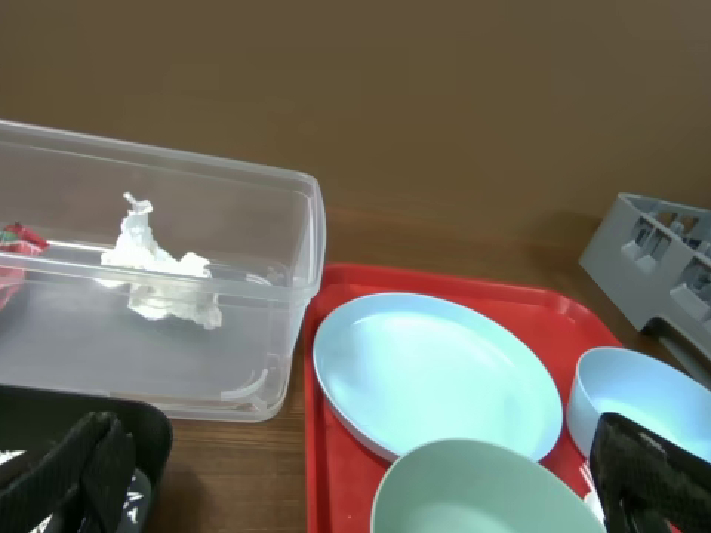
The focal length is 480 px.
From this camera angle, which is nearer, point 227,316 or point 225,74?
point 227,316

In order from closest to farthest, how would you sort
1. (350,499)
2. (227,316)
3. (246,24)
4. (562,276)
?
(350,499) → (227,316) → (246,24) → (562,276)

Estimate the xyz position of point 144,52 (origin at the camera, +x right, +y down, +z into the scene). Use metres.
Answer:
(-0.222, -0.225, 0.506)

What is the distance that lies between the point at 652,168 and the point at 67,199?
0.680m

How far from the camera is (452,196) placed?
62.7 centimetres

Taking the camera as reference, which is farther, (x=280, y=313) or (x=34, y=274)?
(x=280, y=313)

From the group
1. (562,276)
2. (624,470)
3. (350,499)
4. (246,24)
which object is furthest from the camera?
(562,276)

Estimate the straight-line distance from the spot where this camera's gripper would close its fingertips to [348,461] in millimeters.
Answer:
216

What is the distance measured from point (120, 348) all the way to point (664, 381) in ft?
1.338

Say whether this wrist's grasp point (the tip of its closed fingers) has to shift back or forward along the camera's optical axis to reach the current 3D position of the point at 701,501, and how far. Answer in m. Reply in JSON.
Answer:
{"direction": "back", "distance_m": 0.031}

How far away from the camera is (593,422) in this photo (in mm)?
317

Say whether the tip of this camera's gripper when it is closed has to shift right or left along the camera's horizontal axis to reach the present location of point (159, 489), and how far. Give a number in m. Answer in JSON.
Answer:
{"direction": "left", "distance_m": 0.095}

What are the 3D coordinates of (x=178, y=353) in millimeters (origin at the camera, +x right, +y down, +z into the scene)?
(-126, 62, 343)

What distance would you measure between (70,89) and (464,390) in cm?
50.7

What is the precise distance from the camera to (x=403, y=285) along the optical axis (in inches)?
18.70

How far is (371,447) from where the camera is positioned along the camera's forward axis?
0.296 metres

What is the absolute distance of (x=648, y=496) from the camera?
0.076 meters

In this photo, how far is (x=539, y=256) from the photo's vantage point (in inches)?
24.66

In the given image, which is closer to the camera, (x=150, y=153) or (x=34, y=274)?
(x=34, y=274)

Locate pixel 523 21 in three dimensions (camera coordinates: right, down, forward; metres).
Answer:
(0.185, -0.270, 0.522)

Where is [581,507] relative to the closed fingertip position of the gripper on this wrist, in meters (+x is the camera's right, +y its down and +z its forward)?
(0.114, 0.088, 0.145)

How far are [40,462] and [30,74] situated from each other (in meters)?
0.574

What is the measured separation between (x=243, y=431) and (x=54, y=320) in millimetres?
160

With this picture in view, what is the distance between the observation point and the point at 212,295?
0.269 metres

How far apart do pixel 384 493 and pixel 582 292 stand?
42.6 cm

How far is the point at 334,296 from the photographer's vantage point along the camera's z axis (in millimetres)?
444

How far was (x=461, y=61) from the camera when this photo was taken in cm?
53.9
